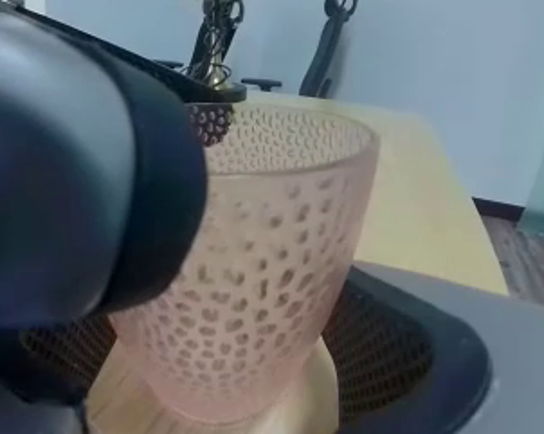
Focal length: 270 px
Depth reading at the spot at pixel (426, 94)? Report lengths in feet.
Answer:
4.2
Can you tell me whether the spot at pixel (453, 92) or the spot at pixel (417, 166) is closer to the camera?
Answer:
spot at pixel (417, 166)
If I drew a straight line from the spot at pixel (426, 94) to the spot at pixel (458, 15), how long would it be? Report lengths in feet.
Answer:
1.4
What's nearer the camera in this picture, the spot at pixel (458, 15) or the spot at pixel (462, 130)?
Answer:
spot at pixel (458, 15)
